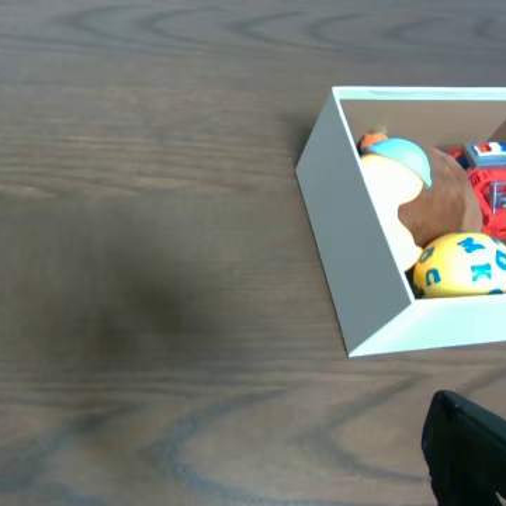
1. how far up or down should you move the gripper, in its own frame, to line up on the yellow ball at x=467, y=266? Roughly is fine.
You'd move 3 in down.
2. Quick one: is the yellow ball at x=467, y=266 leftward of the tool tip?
No
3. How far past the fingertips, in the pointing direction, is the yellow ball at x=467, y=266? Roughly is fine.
That'd be 8 in.
